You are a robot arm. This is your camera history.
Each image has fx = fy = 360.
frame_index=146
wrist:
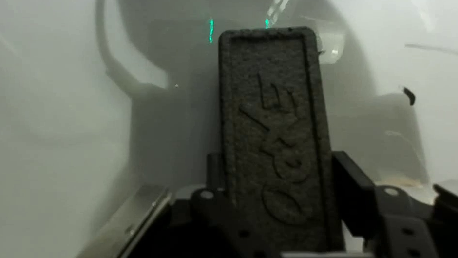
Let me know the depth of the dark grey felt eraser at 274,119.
approx. 6.5 in
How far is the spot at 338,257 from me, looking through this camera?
approx. 3.8 in
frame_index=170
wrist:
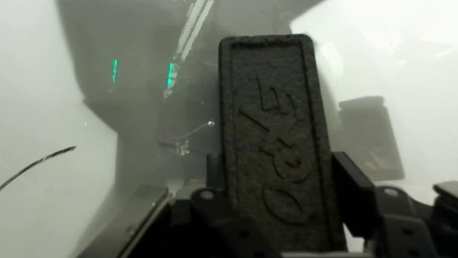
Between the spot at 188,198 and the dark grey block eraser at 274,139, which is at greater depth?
the dark grey block eraser at 274,139
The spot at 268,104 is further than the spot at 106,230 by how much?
approx. 2.8 in
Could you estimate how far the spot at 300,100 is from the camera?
approx. 6.8 in
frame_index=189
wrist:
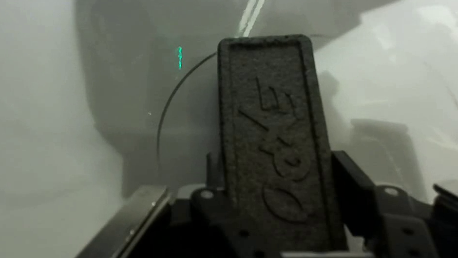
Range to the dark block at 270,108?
approx. 6.2 in
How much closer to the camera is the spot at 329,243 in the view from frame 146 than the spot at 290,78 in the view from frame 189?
0.9 in
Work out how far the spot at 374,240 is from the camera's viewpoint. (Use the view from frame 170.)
approx. 4.2 in
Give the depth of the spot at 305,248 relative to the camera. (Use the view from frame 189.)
approx. 5.2 in
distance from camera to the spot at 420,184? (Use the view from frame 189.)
approx. 6.7 in
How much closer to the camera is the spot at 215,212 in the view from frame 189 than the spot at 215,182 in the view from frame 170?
1.0 in
